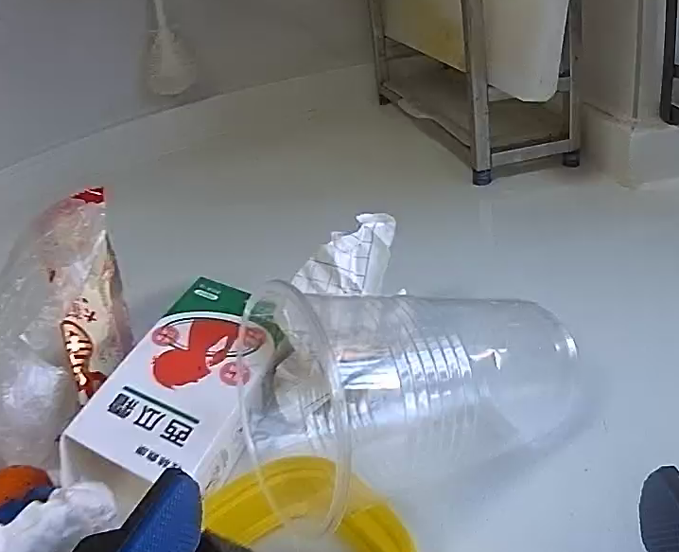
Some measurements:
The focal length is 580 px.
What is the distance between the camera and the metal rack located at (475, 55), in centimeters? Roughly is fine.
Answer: 32
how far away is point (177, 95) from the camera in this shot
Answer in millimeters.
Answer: 514
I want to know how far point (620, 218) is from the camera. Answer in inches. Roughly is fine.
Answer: 12
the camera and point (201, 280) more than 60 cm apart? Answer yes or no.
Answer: no
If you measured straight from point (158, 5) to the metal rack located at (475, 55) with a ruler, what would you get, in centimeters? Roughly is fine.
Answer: 30
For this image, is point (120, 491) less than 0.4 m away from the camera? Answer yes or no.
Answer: yes
